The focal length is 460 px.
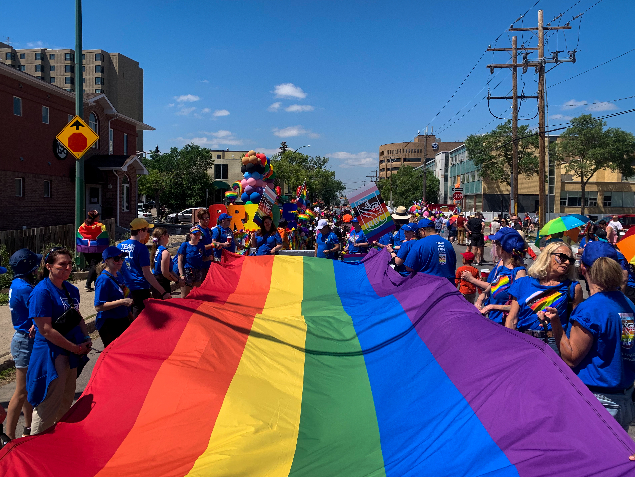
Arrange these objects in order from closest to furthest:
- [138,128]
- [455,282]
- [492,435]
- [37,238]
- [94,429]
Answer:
[492,435]
[94,429]
[455,282]
[37,238]
[138,128]

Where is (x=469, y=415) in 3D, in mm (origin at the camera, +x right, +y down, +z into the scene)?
(1041, 1209, 3123)

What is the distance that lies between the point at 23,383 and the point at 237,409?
205 cm

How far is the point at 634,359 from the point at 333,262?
6.31 m

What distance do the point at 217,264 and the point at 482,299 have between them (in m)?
5.00

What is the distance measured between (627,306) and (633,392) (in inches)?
23.7

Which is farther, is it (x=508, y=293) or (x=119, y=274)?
(x=119, y=274)

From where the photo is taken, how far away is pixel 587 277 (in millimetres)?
3306

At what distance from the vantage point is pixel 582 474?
241cm

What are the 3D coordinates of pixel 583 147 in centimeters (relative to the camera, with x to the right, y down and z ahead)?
(3146, -1070, 5412)

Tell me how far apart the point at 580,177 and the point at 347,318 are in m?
60.1

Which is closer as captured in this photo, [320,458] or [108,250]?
[320,458]

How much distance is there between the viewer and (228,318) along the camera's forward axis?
5238 millimetres

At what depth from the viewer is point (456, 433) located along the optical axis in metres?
3.05

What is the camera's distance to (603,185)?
6090cm

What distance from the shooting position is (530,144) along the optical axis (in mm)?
57124

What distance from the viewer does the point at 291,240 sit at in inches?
655

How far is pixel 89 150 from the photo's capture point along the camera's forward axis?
92.7ft

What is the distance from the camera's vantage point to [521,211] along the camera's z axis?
62.5m

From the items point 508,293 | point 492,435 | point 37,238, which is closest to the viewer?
point 492,435

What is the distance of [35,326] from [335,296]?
4.55 meters

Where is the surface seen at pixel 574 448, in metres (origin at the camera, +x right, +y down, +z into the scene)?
(1.44, 1.17, 2.56)

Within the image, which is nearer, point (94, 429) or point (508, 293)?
point (94, 429)
